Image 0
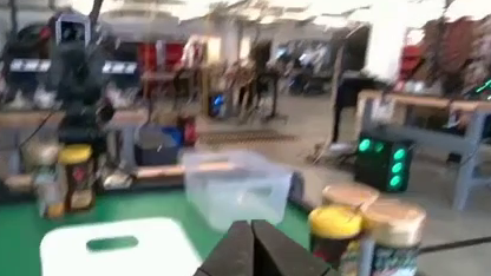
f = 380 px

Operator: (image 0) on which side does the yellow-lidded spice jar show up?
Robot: right
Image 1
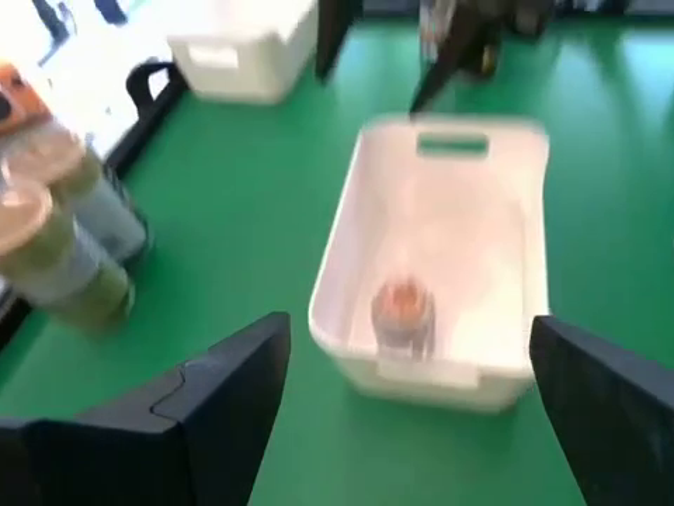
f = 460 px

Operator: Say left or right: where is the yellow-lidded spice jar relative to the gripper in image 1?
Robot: left
